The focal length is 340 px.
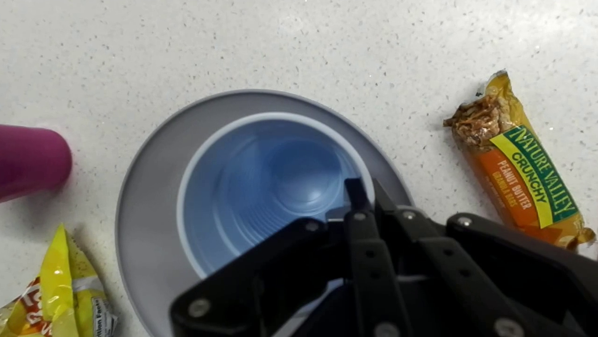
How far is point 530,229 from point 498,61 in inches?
4.49

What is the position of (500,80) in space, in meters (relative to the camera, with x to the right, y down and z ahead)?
(0.129, -0.055, 0.223)

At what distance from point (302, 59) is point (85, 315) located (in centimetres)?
28.2

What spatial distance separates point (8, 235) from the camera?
1.183 ft

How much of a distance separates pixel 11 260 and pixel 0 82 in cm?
18.6

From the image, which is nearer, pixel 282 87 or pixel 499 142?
pixel 499 142

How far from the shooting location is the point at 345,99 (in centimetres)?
26.3

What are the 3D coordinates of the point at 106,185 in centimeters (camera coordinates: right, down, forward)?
(-18.6, 2.0, 32.4)

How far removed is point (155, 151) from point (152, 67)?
74mm

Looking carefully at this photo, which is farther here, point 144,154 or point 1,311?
point 1,311

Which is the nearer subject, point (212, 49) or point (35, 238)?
point (212, 49)

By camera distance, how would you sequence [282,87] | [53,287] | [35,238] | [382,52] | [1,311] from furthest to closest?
1. [35,238]
2. [1,311]
3. [53,287]
4. [282,87]
5. [382,52]

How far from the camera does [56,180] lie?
321 mm

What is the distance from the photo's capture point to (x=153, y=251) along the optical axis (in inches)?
12.36

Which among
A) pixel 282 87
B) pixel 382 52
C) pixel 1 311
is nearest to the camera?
pixel 382 52

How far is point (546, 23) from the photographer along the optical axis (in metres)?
0.226

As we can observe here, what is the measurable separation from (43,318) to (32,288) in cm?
2.9

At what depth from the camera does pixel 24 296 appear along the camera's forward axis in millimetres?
301

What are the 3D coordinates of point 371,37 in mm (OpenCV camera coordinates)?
(51, -94, 253)

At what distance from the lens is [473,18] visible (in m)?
0.235

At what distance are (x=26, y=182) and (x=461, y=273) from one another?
13.36 inches

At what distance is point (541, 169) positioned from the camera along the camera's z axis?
214 mm

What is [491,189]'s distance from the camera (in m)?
0.227
